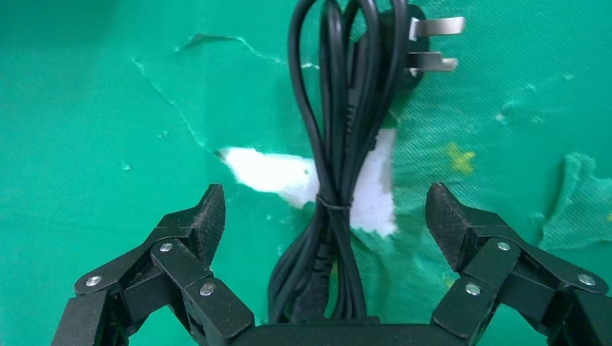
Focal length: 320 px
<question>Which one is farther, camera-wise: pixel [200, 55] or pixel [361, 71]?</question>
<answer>Pixel [200, 55]</answer>
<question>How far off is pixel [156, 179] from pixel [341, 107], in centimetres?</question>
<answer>14.1 centimetres</answer>
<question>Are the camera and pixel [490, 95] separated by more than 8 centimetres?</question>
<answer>Yep</answer>
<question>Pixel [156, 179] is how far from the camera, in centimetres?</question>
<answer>20.9 centimetres</answer>
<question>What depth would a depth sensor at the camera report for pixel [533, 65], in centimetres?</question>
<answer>14.0 centimetres</answer>
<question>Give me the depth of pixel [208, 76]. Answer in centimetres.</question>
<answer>18.4 centimetres</answer>
